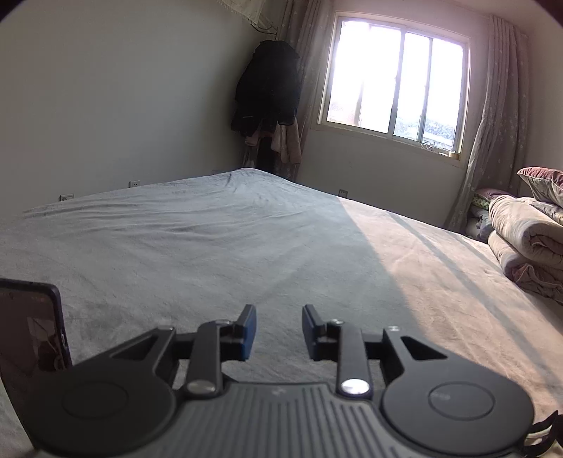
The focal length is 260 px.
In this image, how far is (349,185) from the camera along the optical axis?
7.623 ft

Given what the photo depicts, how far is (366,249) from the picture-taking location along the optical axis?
2.319 ft

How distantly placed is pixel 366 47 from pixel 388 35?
0.964 ft

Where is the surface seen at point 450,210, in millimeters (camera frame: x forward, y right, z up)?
(1979, 1548, 336)

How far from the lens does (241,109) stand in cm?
205.3

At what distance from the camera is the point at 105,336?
0.867ft

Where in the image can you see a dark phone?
(32, 328)

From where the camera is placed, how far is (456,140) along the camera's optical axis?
1.852 metres

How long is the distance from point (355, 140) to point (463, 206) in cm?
112.9

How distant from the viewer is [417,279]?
573 millimetres

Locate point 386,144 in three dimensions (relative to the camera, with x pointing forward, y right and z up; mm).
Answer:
(2094, 979, 927)

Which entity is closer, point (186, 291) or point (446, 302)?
point (186, 291)

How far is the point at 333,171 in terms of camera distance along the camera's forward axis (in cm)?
234.6

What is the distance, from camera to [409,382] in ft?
0.187

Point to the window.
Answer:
(394, 81)

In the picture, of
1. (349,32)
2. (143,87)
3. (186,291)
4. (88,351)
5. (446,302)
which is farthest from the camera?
(349,32)

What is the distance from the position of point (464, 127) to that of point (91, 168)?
9.269 feet

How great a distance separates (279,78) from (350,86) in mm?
738

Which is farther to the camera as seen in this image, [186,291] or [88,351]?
[186,291]
